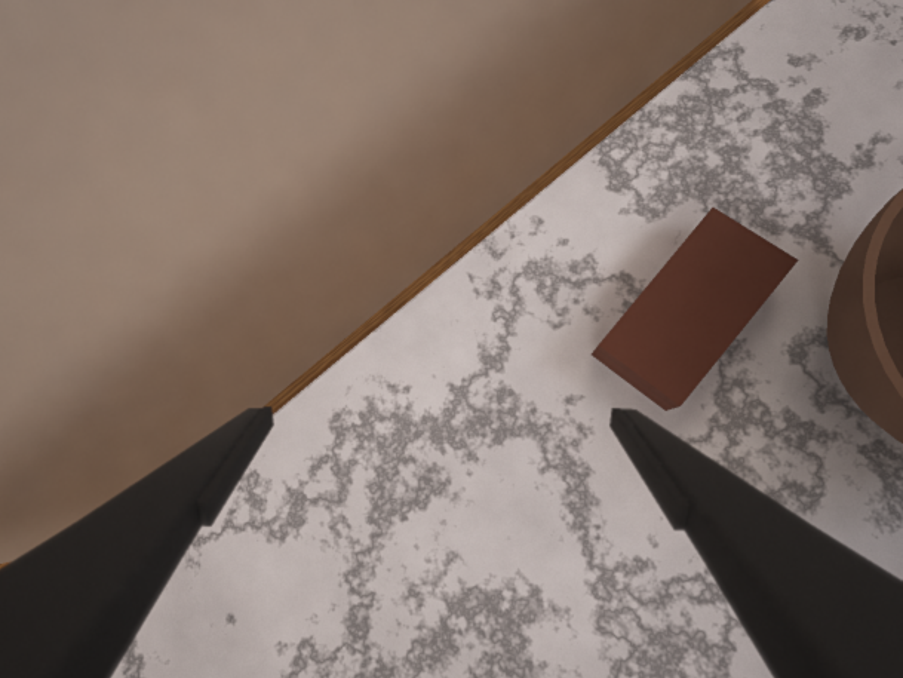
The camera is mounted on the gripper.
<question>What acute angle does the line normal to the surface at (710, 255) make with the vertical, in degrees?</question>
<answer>0°</answer>
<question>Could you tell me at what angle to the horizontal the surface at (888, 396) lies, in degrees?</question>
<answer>84°</answer>
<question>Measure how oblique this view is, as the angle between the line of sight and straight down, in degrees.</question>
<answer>15°</answer>
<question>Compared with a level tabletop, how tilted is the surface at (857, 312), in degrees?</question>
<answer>87°</answer>
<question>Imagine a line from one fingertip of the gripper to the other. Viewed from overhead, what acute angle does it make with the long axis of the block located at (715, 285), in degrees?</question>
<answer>49°</answer>
